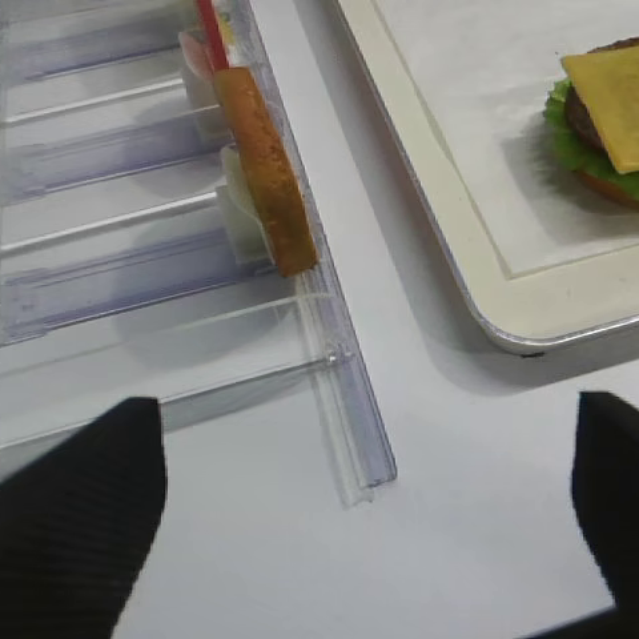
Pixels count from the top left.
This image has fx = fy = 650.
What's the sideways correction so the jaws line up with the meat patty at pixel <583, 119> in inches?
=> 4.6 inches to the right
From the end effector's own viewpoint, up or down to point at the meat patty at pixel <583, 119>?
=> up
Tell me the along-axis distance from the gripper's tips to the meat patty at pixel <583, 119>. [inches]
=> 9.8 inches
